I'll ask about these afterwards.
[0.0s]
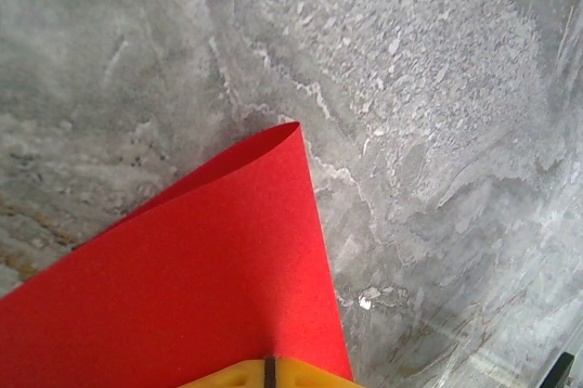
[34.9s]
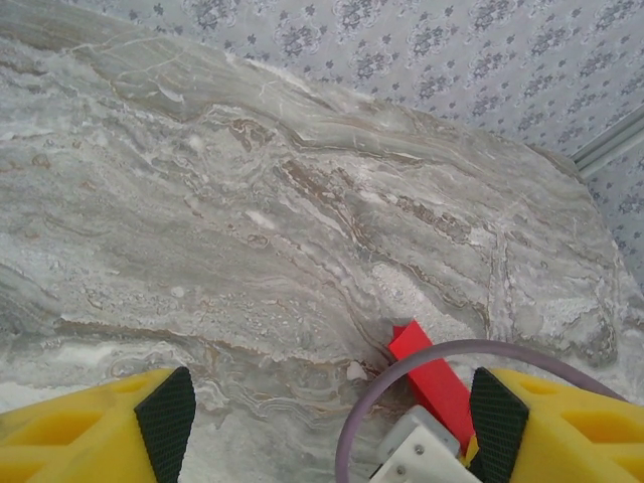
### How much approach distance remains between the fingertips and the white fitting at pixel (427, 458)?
97 mm

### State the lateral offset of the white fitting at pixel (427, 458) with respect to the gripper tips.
61 mm to the right

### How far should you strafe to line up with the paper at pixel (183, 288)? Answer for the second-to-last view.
14 mm to the left

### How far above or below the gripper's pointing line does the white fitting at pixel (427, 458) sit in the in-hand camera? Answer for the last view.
159 mm down

